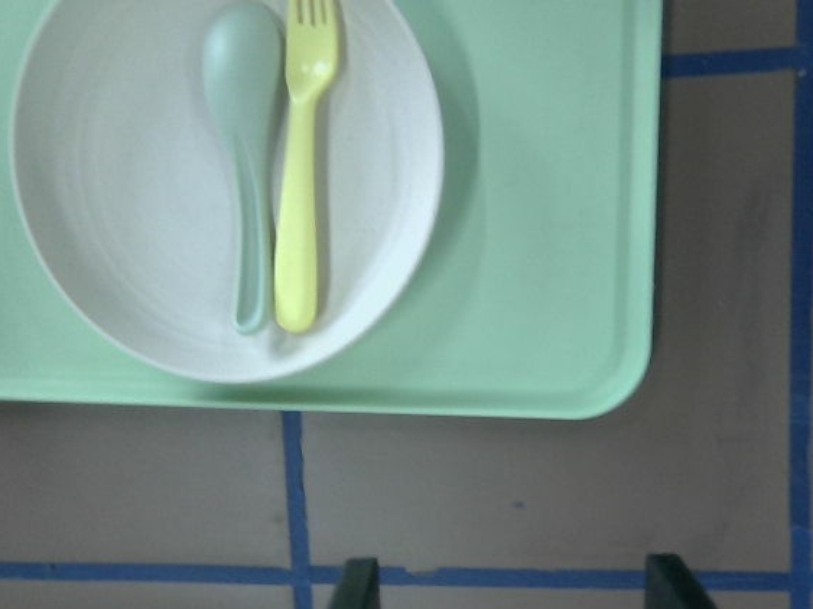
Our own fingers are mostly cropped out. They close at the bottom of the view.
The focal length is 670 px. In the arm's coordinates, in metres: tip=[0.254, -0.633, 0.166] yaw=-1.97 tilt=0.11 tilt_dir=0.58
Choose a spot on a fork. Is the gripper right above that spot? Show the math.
Fork: at (311, 61)
Where the gripper would land: (519, 452)
Offset right in the image ~ -0.088 m
Offset up in the image ~ 0.183 m
Image right, in the arm's axes = (cos(yaw), sin(yaw)) = (cos(-1.97), sin(-1.97)) = (-0.389, -0.921)
Image up, in the arm's axes = (-sin(yaw), cos(yaw)) = (0.921, -0.389)
Move = offset right * image right + offset up * image up = -0.088 * (-0.389, -0.921) + 0.183 * (0.921, -0.389) = (0.203, 0.010) m
New position = tip + move = (0.254, -0.633) + (0.203, 0.010) = (0.457, -0.623) m
Distance to move = sqrt(0.203**2 + 0.010**2) = 0.203 m
Lined up (within 0.02 m)? 0.203 >= 0.02, so no
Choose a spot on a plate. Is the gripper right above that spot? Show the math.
Plate: at (119, 162)
Where the gripper would land: (519, 452)
Offset right in the image ~ -0.186 m
Offset up in the image ~ 0.145 m
Image right, in the arm's axes = (cos(yaw), sin(yaw)) = (cos(-1.97), sin(-1.97)) = (-0.389, -0.921)
Image up, in the arm's axes = (-sin(yaw), cos(yaw)) = (0.921, -0.389)
Move = offset right * image right + offset up * image up = -0.186 * (-0.389, -0.921) + 0.145 * (0.921, -0.389) = (0.206, 0.115) m
New position = tip + move = (0.254, -0.633) + (0.206, 0.115) = (0.460, -0.518) m
Distance to move = sqrt(0.206**2 + 0.115**2) = 0.236 m
Lined up (within 0.02 m)? 0.236 >= 0.02, so no
